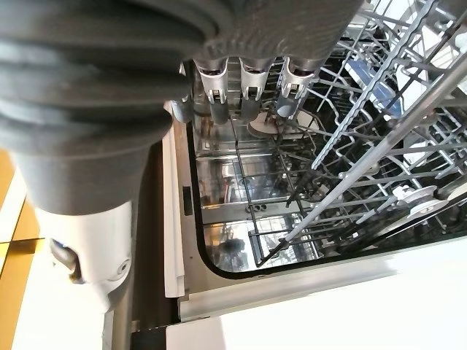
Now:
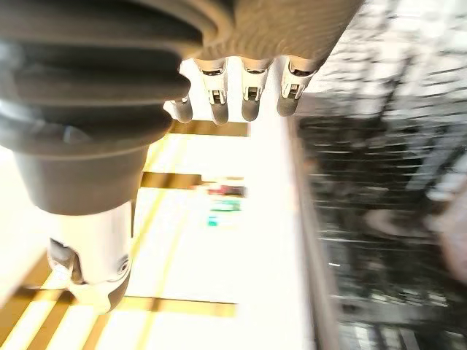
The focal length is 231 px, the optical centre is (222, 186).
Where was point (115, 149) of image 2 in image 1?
on the gripper
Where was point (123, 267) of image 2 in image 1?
on the gripper
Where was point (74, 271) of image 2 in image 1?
on the gripper
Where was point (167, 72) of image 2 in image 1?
on the gripper
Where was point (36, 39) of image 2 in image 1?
on the gripper
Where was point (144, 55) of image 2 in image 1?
on the gripper
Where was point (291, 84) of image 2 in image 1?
on the gripper
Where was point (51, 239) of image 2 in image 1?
on the gripper
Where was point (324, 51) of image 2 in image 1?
on the gripper
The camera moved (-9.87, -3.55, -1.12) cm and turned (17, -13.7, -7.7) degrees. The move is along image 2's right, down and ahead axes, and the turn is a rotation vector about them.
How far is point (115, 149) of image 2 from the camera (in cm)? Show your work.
In image 1: it moves with the camera, so can't triangulate
Estimated depth ≈ 6.4 cm
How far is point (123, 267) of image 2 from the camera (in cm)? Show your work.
In image 1: it moves with the camera, so can't triangulate
Estimated depth ≈ 11.0 cm
